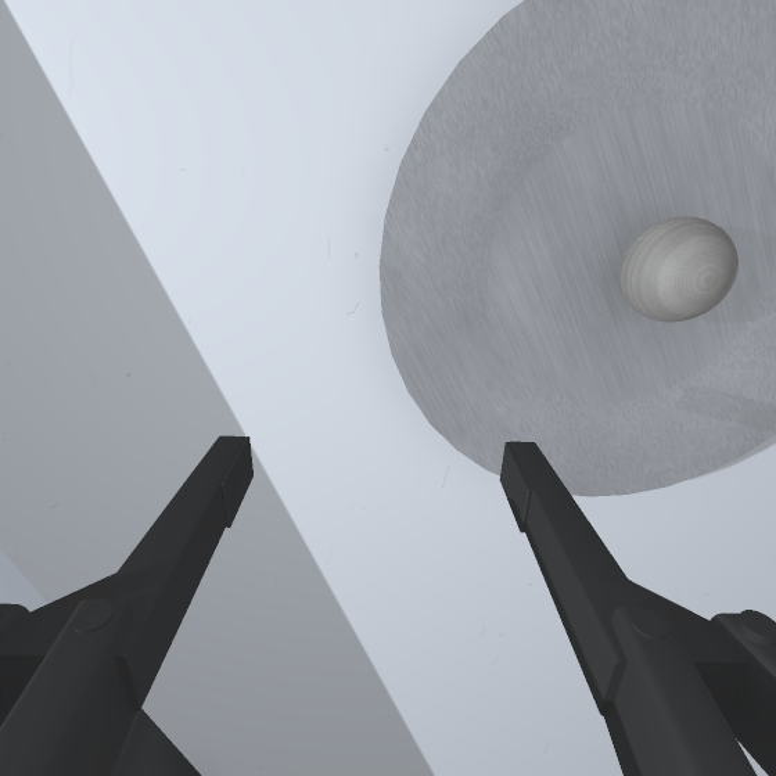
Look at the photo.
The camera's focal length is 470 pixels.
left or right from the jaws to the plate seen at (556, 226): Right
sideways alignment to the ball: Right by 11.4 cm
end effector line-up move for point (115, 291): Left by 12.4 cm, up by 1.6 cm
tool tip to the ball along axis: 8.2 cm
